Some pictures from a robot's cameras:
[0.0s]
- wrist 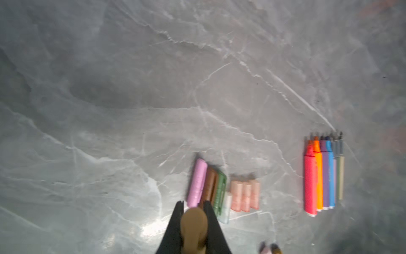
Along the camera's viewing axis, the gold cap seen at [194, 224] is 63 mm out.
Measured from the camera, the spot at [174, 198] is 183 mm away.
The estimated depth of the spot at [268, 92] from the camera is 226 mm.
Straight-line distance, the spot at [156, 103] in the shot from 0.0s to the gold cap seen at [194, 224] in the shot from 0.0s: 138 mm.
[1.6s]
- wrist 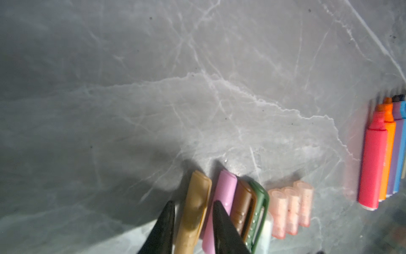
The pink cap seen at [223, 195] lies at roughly 99 mm from the camera.
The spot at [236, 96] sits 102 mm from the camera.
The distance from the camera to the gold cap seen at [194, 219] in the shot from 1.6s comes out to 94 mm.
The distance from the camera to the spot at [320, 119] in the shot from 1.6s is 137 mm.
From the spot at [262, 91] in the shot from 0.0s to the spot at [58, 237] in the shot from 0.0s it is 304 mm.
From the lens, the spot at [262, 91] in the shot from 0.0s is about 222 mm away.
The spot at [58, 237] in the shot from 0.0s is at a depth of 147 mm.
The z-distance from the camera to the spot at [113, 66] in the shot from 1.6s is 75 mm.
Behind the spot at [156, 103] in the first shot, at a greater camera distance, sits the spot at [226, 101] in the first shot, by 29 mm.
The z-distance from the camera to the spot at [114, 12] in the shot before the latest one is 157 mm.
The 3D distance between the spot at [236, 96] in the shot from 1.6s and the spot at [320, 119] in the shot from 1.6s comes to 98 mm.
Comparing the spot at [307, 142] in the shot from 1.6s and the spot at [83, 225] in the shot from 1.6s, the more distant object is the spot at [307, 142] in the shot from 1.6s.
